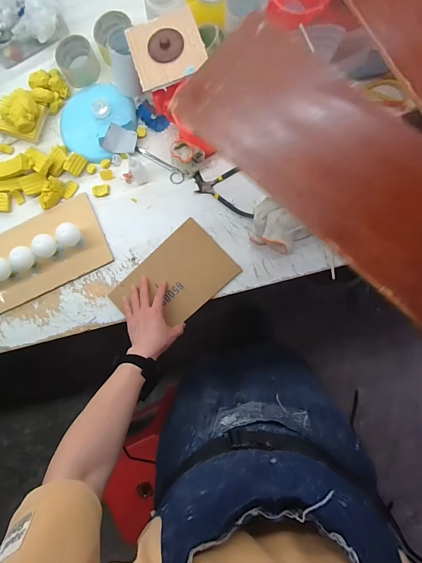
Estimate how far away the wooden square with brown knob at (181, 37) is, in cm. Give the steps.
Edge pixels: (133, 62), (200, 35)
Actual size ≈ 14.1 cm
Size in the image = √((200 - 133)² + (62 - 35)²) = 72 px
Focal length ≈ 310 px
Distance = focal length · actual size / size in the image = 310 · 14.1 / 72 = 60.7 cm
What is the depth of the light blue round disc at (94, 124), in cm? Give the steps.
Edge pixels: (120, 93), (70, 151)
Actual size ≈ 18.0 cm
Size in the image = √((120 - 70)² + (151 - 93)²) = 77 px
Distance = focal length · actual size / size in the image = 310 · 18.0 / 77 = 72.5 cm
